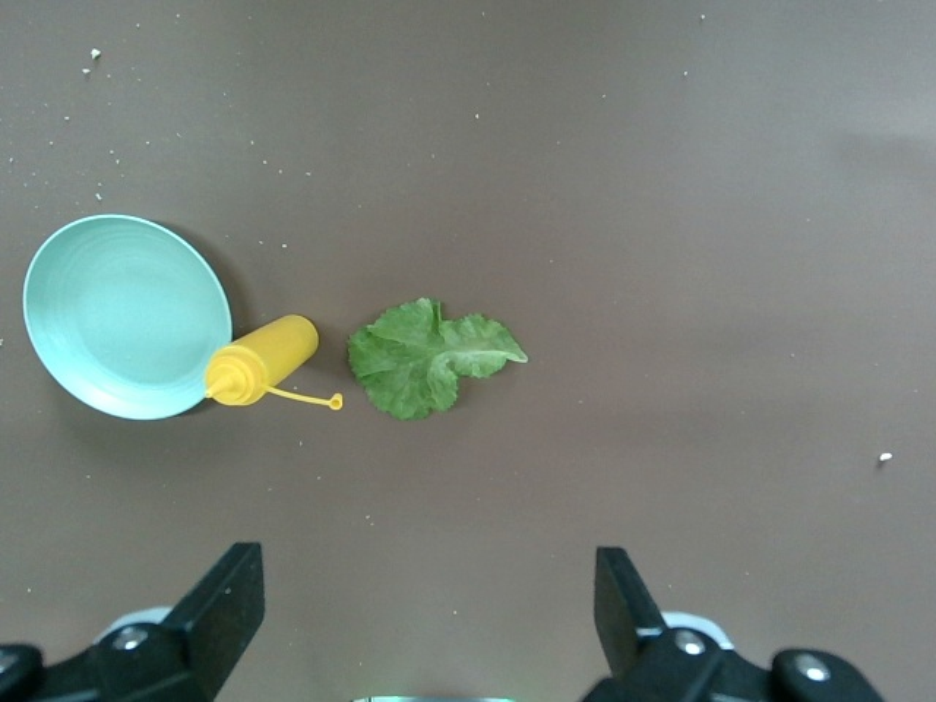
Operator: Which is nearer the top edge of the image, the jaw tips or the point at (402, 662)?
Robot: The jaw tips are closer to the top edge than the point at (402, 662).
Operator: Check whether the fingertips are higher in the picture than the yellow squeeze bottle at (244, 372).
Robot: No.
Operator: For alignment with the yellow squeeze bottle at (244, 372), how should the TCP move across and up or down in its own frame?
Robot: Move 0.152 metres to the left and 0.017 metres up.
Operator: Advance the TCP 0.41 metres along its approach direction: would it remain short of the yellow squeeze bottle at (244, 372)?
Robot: No.
